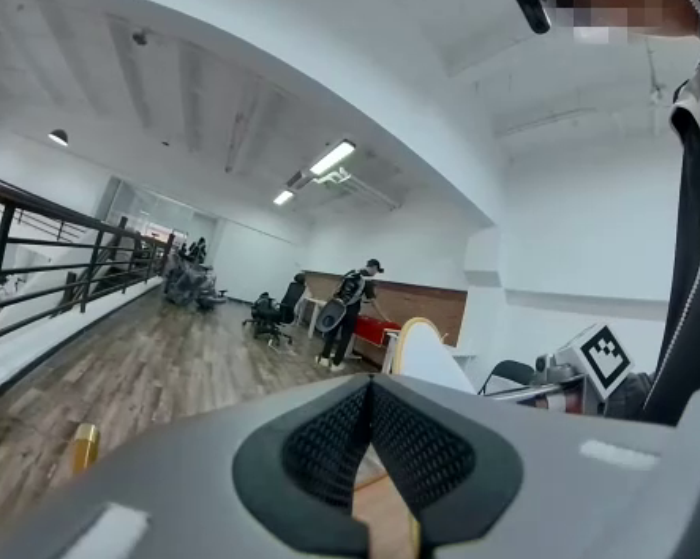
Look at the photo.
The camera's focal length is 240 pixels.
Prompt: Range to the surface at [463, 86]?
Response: The picture puts the surface at [463, 86] at a depth of 1.77 metres.

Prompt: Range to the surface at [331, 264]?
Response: The picture puts the surface at [331, 264] at a depth of 5.45 metres.

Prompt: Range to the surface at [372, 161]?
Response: The picture puts the surface at [372, 161] at a depth of 3.49 metres.

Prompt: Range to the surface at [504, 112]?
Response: The picture puts the surface at [504, 112] at a depth of 1.91 metres.

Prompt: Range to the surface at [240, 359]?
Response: The picture puts the surface at [240, 359] at a depth of 2.61 metres.

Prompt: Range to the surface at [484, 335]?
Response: The picture puts the surface at [484, 335] at a depth of 2.28 metres.

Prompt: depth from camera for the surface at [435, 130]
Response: The scene depth at the surface at [435, 130] is 1.63 metres.

